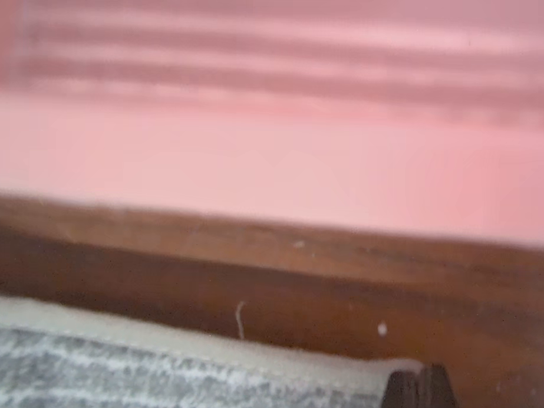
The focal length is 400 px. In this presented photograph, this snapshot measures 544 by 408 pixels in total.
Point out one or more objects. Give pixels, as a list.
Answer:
- pink basket [372,165]

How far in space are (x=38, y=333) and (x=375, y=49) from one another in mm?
126

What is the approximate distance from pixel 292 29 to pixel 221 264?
0.075 metres

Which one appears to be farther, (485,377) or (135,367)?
(135,367)

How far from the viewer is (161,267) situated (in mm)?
148

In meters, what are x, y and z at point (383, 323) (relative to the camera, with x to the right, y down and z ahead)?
(0.035, 0.035, 0.123)

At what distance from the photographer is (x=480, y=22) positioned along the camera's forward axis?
0.107m

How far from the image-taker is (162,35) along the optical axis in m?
0.146

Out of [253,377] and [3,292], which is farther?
[3,292]

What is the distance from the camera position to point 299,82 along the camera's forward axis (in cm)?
13.0

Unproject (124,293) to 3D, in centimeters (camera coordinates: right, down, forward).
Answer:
(-4.4, 2.6, 15.1)

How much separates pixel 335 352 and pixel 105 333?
66 mm

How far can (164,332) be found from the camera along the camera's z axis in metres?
0.134

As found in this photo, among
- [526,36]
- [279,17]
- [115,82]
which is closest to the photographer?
[526,36]

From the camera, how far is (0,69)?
15.9 centimetres

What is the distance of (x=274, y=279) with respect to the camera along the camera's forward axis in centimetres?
13.6

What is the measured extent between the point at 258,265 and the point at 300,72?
0.060m

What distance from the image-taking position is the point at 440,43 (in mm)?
112
